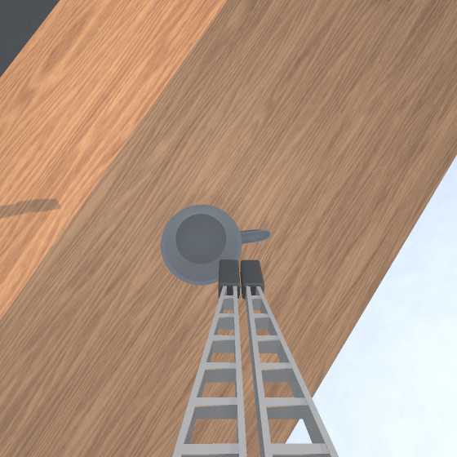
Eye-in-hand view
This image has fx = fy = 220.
Seen from the hand camera, aiming at the point at (x=287, y=155) calls for a shift up.
Viewed through the wrist-mounted camera, the point at (x=2, y=103) is displaced vertically from the gripper's boresight by 7.6 centimeters up.
Measured along the approach axis, the fingertips are short of the mug by 13.6 centimeters.
Compared with the jaws, the mug is off to the left.
The lateral offset of the point at (x=201, y=220) from the gripper fingertips is 3.6 centimeters left.
